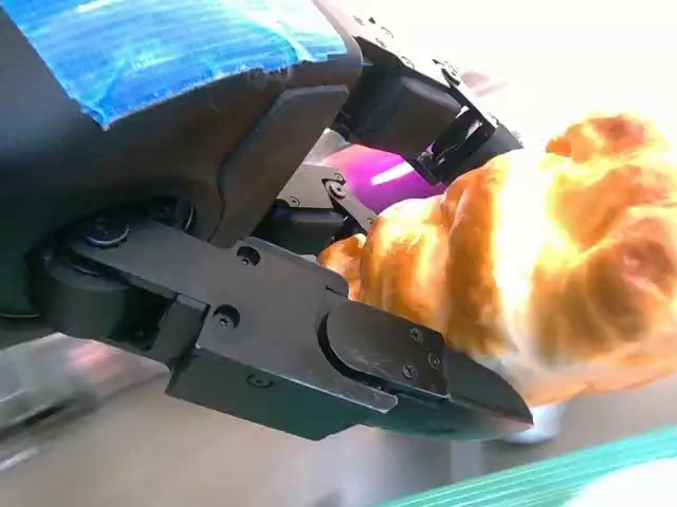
Query: From where this photo was taken, how far away is the spot at pixel (x=565, y=489)?
A. 68.4 cm B. 34.1 cm
Result: B
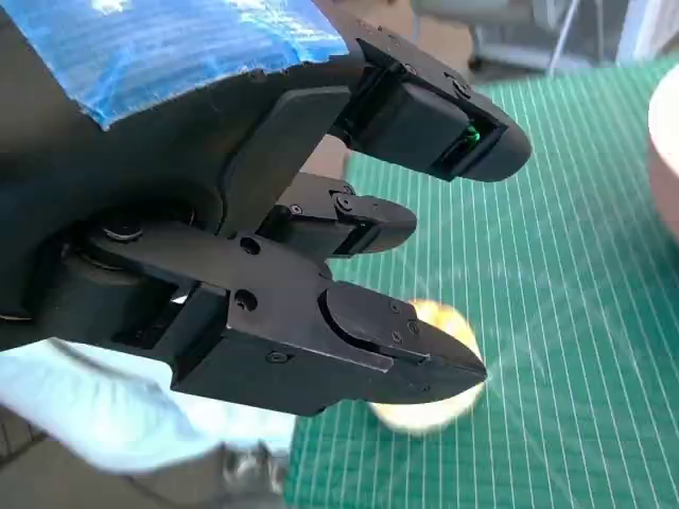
Query: From where this photo was taken, how far away is the spot at pixel (x=570, y=203)?
A. 64.6 cm B. 32.7 cm
Result: B
